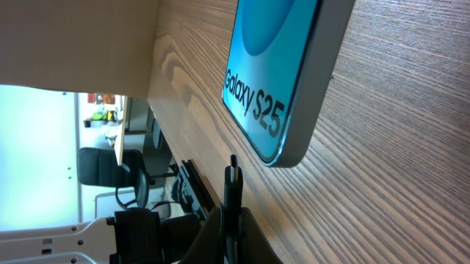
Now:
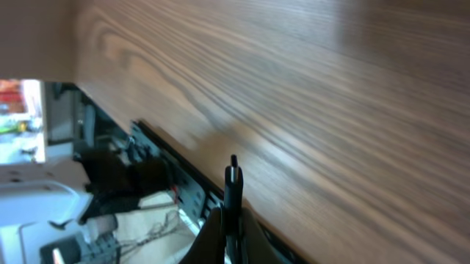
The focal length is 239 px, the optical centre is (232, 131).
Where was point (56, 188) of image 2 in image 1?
[82, 261]
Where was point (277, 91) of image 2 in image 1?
[341, 209]
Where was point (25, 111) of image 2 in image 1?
[113, 102]
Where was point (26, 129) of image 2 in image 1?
[112, 118]
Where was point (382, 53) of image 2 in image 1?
out of view
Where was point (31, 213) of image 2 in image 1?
out of view
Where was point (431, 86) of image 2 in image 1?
out of view
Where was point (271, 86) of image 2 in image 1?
[333, 199]
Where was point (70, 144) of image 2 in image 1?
[143, 136]
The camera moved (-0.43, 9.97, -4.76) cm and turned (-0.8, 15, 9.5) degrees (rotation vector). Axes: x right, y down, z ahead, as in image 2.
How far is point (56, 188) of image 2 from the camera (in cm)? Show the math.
In image 1: (82, 261)
Lens distortion: small
Corrected for the turn = (82, 261) rotated by (0.8, -15, -9.5) degrees = (9, 319)
Shift in y = 319 - 188 = 131 px
Pixels from centre = 319 - 131 = 188 px
Depth = (focal length · move down - pixels from centre · move ahead) / shift = (239 · 9.97 - 188 · (-4.76)) / 131 = (2382.83 - (-894.88)) / 131 = 3277.71 / 131 = 25.0 cm
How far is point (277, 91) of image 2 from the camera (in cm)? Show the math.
In image 1: (341, 209)
Lens distortion: small
Corrected for the turn = (341, 209) rotated by (0.8, -15, -9.5) degrees = (282, 187)
Shift in y = 187 - 91 = 96 px
Pixels from centre = 187 - 131 = 56 px
Depth = (focal length · move down - pixels from centre · move ahead) / shift = (239 · 9.97 - 56 · (-4.76)) / 96 = (2382.83 - (-266.56)) / 96 = 2649.39 / 96 = 27.6 cm
